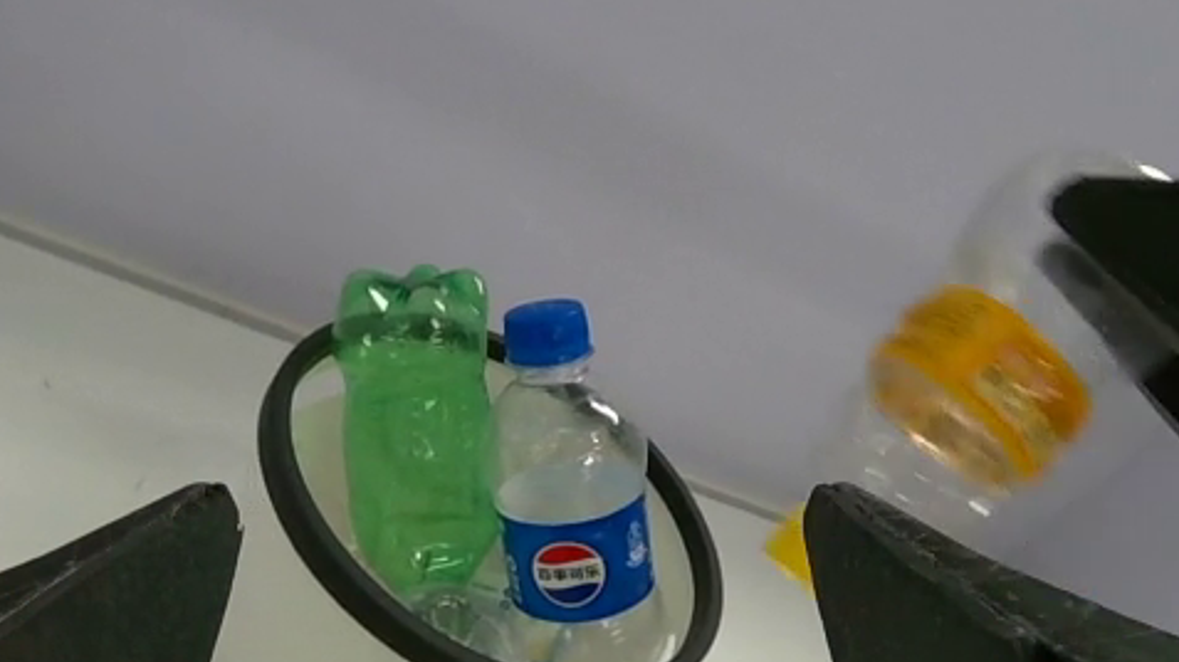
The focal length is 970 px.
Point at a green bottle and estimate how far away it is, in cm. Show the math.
Location: (409, 332)
Endpoints: (408, 276), (424, 592)
Apparent size = √((424 - 408)² + (592 - 276)²) = 316 px
True size ≈ 11.5 cm
Depth = focal length · true size / apparent size = 970 · 11.5 / 316 = 35.3 cm
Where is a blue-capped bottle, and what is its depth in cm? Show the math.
Location: (567, 458)
Endpoints: (495, 503), (644, 480)
Apparent size = √((644 - 495)² + (503 - 480)²) = 151 px
True size ≈ 5.4 cm
Depth = focal length · true size / apparent size = 970 · 5.4 / 151 = 34.7 cm
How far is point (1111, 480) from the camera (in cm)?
102.3
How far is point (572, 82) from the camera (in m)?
0.712
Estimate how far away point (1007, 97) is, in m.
0.757
